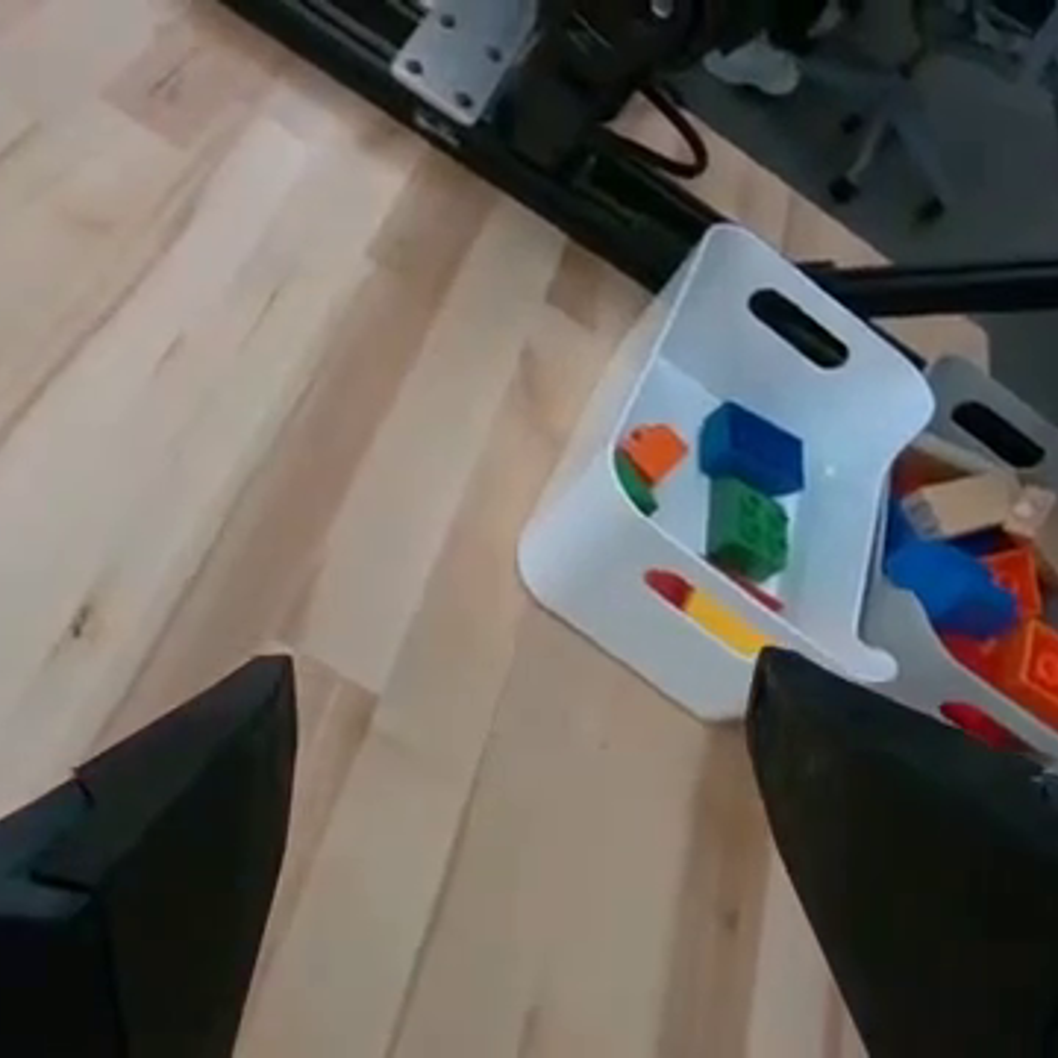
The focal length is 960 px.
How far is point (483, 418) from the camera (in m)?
0.431
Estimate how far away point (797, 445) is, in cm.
48.4
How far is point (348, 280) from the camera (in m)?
0.433
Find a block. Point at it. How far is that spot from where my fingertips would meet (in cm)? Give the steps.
Where the fingertips would meet: at (520, 705), depth ≈ 11.0 cm
Block: at (747, 445), depth ≈ 46.7 cm
Forward = object depth - fingertip depth = 46.7 - 11.0 = 35.7 cm
Right of the fingertips ≈ 14.5 cm
Down from the fingertips ≈ -6.5 cm
Straight-line distance = √(forward² + right² + down²) = √(35.7² + 14.5² + (-6.5)²) = 39.1 cm
